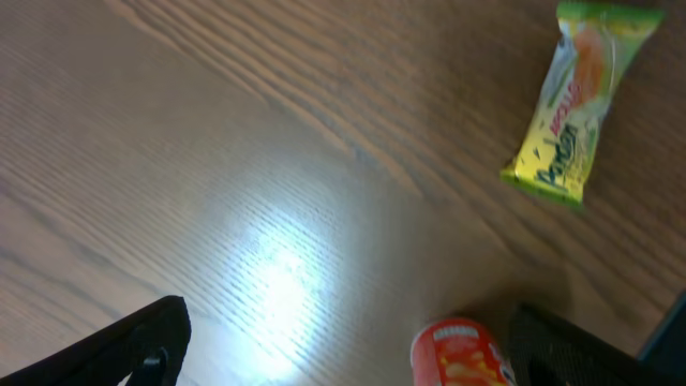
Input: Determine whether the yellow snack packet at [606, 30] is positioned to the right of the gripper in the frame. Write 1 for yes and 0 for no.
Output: 1
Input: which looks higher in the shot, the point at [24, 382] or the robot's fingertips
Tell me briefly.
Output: In the shot, the robot's fingertips appear higher than the point at [24, 382].
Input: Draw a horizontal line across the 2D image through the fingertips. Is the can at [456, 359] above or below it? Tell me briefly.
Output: In the 2D image, the can at [456, 359] is below the fingertips.
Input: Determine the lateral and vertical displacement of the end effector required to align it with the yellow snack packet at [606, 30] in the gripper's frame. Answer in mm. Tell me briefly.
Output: Go 157mm to the right and 69mm up.
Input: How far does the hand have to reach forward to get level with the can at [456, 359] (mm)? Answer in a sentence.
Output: In the gripper's forward direction, the gap from the tips to the can at [456, 359] measures 78mm.
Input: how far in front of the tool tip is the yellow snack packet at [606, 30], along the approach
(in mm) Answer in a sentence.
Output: Ignoring sideways offset, the yellow snack packet at [606, 30] is ahead of the fingertips along the gripper's axis by 158mm.
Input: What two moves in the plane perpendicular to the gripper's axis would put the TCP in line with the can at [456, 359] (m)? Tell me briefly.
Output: Move the gripper 0.070m to the right and 0.117m down.
